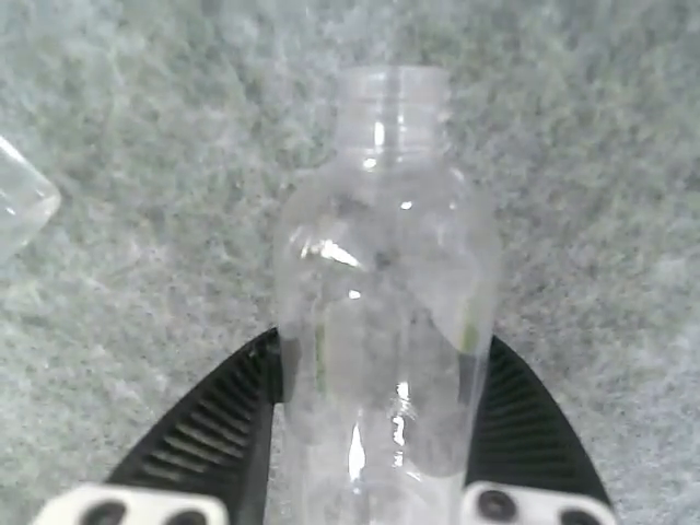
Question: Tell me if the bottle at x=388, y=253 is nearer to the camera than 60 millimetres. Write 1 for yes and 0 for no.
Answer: 0

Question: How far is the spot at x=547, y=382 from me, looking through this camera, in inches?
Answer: About 5.1 inches.

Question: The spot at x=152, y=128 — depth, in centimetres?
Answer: About 10.6 centimetres.

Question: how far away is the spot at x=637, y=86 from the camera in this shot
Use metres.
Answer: About 0.100 metres.

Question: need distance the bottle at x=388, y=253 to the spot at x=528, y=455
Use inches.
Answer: About 1.9 inches.

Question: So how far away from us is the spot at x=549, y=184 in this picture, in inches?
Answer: About 4.3 inches.

